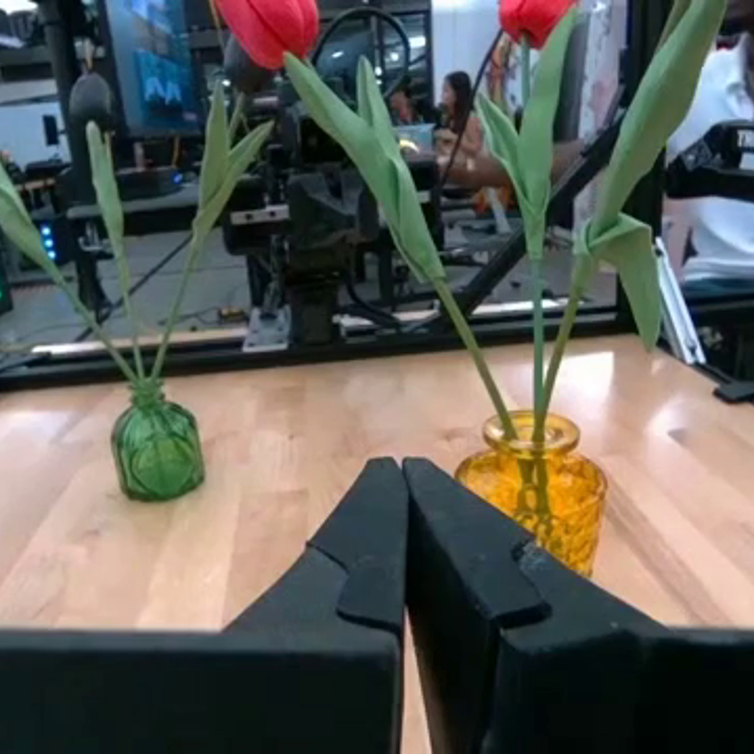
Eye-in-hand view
A list of the two items meant to run from left to right was accidentally written right to left. Which item heads that mistaken list, the green vase at pixel [158, 449] or the green stem at pixel [442, 290]?
the green stem
If the green stem at pixel [442, 290] and the green vase at pixel [158, 449] were lined up directly in front of the lens without changing how far each is from it, which would stay fully visible, the green vase at pixel [158, 449] or the green stem at pixel [442, 290]?
the green stem
If the camera's near clipping plane were pushed steadily outward, which of the green vase at pixel [158, 449] or the green stem at pixel [442, 290] would get clipped first?
the green stem
Would the left-right distance between the green vase at pixel [158, 449] and the green stem at pixel [442, 290] start shrinking if the green vase at pixel [158, 449] rolled toward the left of the picture?
no
